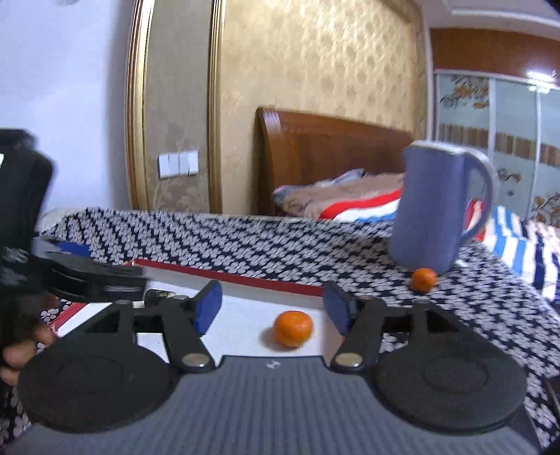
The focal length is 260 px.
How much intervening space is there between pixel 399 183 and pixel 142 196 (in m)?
1.534

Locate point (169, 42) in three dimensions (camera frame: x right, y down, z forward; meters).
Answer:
(-0.431, -0.757, 0.852)

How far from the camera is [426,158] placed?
1.290 ft

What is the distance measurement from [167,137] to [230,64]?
1.580ft

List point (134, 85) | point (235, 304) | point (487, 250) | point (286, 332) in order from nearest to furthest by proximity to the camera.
point (286, 332) < point (235, 304) < point (487, 250) < point (134, 85)

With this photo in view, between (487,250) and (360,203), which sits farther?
(360,203)

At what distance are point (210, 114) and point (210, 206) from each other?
0.425m

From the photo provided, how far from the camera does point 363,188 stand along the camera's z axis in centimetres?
138.5

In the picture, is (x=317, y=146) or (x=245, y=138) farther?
(x=317, y=146)

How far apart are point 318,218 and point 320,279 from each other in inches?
25.82

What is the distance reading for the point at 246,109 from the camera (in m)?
1.213

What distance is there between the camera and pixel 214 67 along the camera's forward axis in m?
0.993

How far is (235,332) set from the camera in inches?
11.35

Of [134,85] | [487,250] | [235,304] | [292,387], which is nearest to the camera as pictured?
[292,387]

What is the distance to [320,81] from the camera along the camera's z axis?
145.3 centimetres

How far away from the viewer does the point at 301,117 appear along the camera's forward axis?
4.509 ft

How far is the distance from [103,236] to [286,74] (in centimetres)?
124.3

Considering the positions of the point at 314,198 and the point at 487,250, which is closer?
the point at 487,250

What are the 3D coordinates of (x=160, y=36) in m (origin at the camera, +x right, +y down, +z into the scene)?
(-0.468, -0.776, 0.816)

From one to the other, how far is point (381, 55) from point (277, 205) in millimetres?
1715

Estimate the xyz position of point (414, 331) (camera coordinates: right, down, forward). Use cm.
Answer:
(4.2, 3.2, 6.4)

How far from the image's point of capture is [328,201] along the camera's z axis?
1.118 meters

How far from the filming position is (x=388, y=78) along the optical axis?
1.889 m
